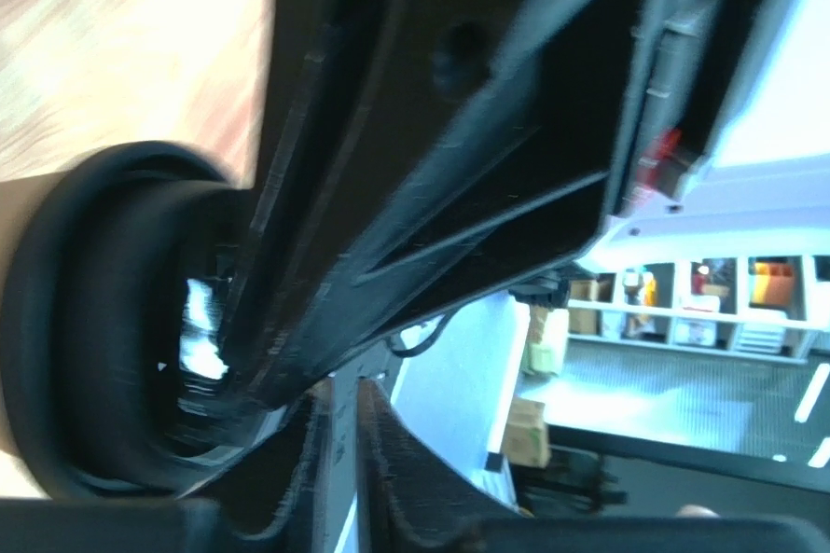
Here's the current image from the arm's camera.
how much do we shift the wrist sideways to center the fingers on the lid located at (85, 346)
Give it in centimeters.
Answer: left by 4.8
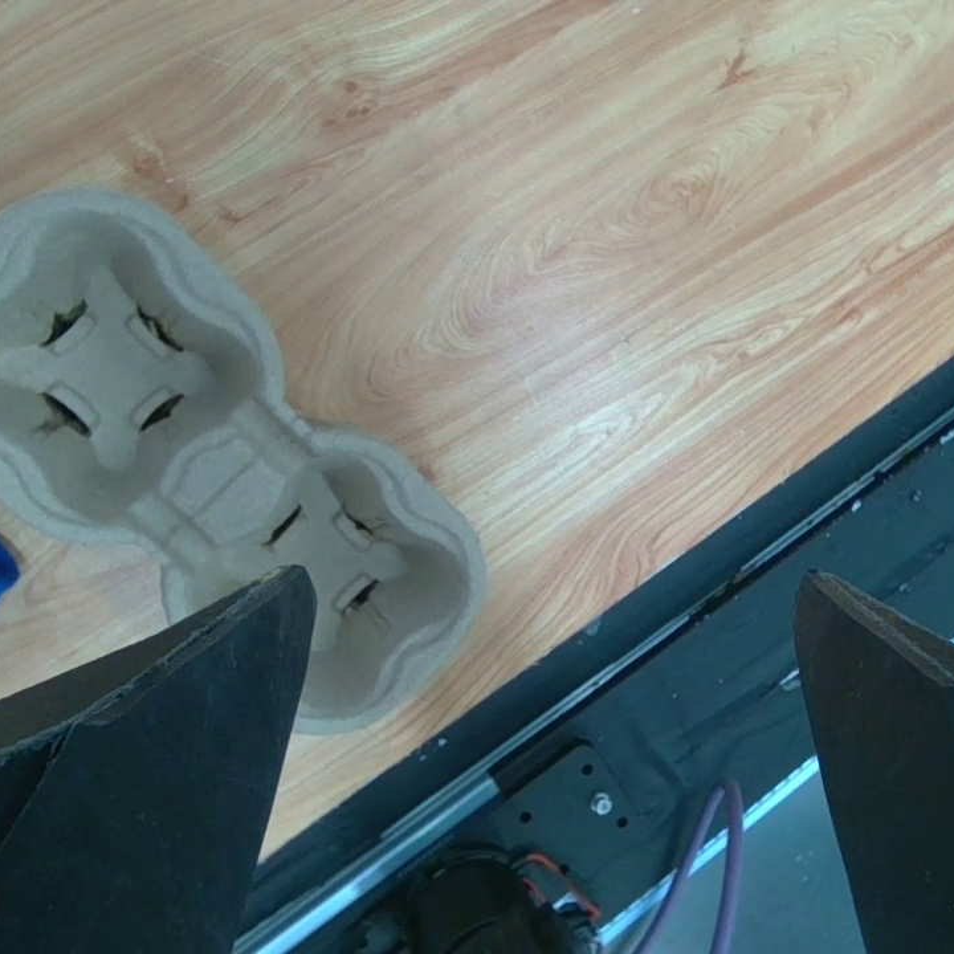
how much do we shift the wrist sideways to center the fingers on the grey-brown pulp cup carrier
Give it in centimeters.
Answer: left by 13.9
